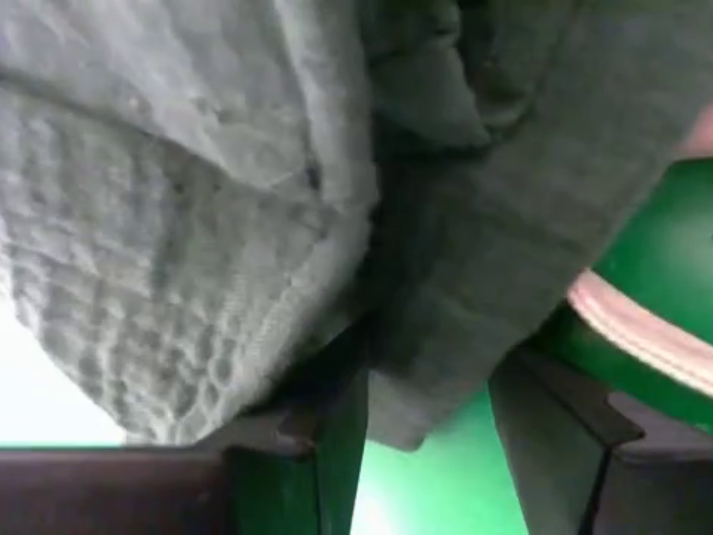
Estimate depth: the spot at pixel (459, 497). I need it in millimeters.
around 114 millimeters
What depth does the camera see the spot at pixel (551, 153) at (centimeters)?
around 7.6 centimeters
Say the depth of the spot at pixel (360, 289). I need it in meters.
around 0.098 meters
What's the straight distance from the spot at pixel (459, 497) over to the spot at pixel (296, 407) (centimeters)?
around 6.9 centimeters
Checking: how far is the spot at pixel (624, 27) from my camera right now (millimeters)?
around 67 millimeters
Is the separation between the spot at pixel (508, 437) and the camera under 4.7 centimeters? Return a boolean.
false
